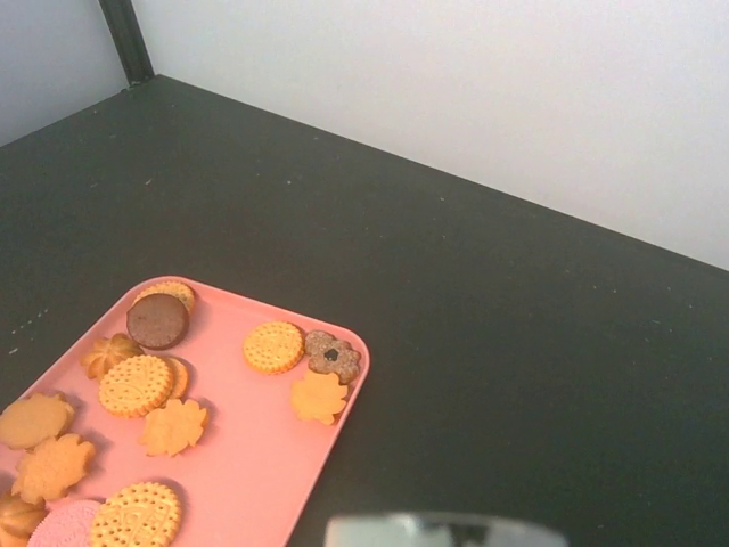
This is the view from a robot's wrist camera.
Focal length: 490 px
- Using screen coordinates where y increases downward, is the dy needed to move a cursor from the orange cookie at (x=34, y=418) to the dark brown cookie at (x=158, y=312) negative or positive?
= negative
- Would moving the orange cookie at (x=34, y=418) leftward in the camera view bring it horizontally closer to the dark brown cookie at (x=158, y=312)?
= no
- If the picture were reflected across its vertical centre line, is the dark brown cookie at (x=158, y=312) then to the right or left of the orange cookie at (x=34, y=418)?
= left
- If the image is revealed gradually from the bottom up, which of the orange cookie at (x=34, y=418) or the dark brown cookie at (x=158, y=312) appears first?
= the orange cookie
